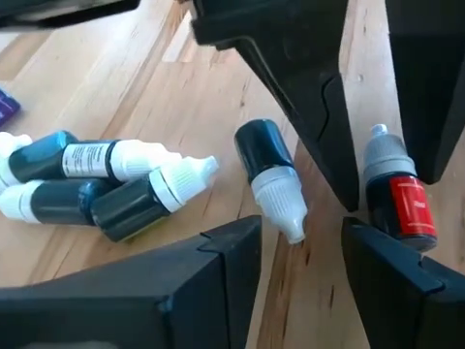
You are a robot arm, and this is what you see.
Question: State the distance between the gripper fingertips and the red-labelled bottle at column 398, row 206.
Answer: approx. 3.2 cm

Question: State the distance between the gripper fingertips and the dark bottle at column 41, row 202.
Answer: approx. 10.3 cm

